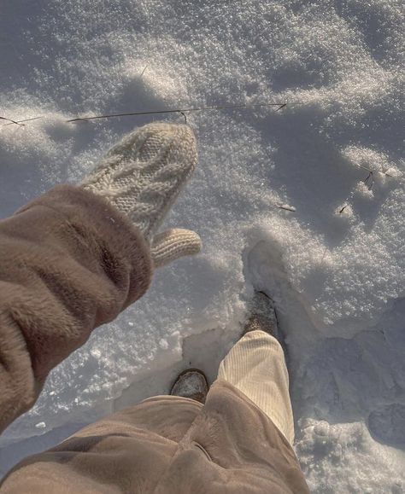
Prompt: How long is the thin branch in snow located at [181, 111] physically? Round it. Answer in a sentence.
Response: I'd say 0.6 m.

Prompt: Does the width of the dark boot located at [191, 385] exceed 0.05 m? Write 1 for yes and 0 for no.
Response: 1

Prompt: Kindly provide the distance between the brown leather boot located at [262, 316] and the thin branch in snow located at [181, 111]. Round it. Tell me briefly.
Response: Roughly 0.6 m.

